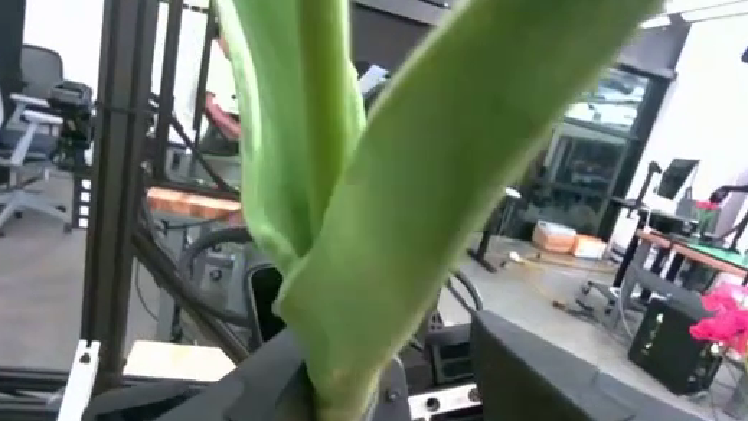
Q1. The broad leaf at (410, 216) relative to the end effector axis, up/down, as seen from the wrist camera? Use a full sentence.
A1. In the tool frame, the up-or-down offset from the tool line to the broad leaf at (410, 216) is 4.0 cm up.

